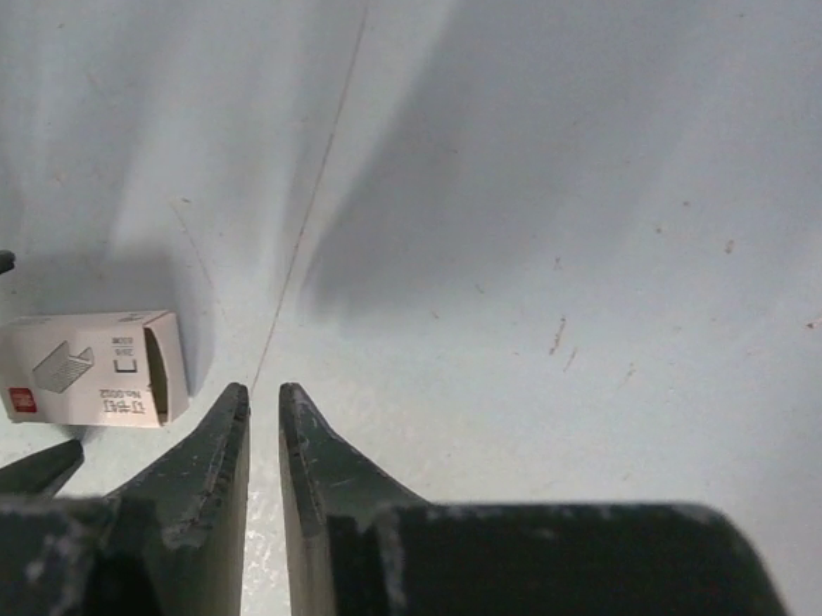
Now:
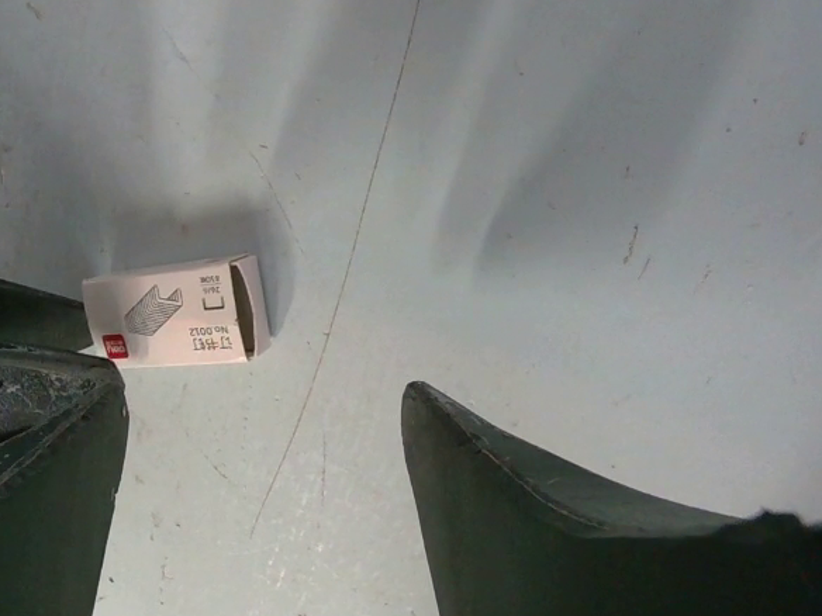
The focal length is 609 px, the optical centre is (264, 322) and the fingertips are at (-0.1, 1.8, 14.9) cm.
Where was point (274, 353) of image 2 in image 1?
[192, 414]
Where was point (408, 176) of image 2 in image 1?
[336, 246]
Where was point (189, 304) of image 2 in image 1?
[100, 364]
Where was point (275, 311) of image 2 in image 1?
[194, 371]
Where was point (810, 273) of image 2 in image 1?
[729, 380]
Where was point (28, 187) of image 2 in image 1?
out of view
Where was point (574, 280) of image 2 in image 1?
[500, 366]
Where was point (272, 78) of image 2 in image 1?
[196, 129]
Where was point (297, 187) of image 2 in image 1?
[220, 246]
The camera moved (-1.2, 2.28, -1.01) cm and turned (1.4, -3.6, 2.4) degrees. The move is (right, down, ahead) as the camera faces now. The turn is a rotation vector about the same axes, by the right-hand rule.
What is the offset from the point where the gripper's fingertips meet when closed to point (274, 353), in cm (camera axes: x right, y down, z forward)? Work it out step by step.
In image 1: (192, 414)
Lens distortion: small
Without the rotation = (192, 414) rotated by (-1.4, 3.6, -2.4) degrees = (235, 431)
Parallax in y = 431 − 353 = 78 px
Pixels from centre = 431 − 322 = 109 px
Depth = (focal length × move down − pixels from centre × move ahead) ÷ parallax = (609 × 2.28 − 109 × (-1.01)) ÷ 78 = (1388.52 − (-110.09)) ÷ 78 = 1498.61 ÷ 78 = 19.2 cm
Right of the camera = (x − centre x) × depth ÷ focal length = (274 − 264) × 19.2 ÷ 609 = 0.3 cm
Down from the camera = (y − centre y) × depth ÷ focal length = (353 − 322) × 19.2 ÷ 609 = 1.0 cm
From the fingertips = (right, down, depth) − fingertips = (0.3, 1.0, 19.2) − (-0.1, 1.8, 14.9) = (0.4, -0.8, 4.3) cm
Between the fingers? no
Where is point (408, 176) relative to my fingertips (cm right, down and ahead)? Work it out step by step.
In image 1: (336, 246)
Lens distortion: small
Without the rotation = (336, 246) rotated by (-1.4, 3.6, -2.4) degrees = (372, 257)
Parallax in y = 257 − 176 = 81 px
Pixels from centre = 257 − 322 = -65 px
Depth = (focal length × move down − pixels from centre × move ahead) ÷ parallax = (609 × 2.28 − (-65) × (-1.01)) ÷ 81 = (1388.52 − 65.65) ÷ 81 = 1322.87 ÷ 81 = 16.3 cm
Right of the camera = (x − centre x) × depth ÷ focal length = (408 − 264) × 16.3 ÷ 609 = 3.9 cm
Down from the camera = (y − centre y) × depth ÷ focal length = (176 − 322) × 16.3 ÷ 609 = -3.9 cm
From the fingertips = (right, down, depth) − fingertips = (3.9, -3.9, 16.3) − (-0.1, 1.8, 14.9) = (4.0, -5.7, 1.4) cm
Between the fingers? no
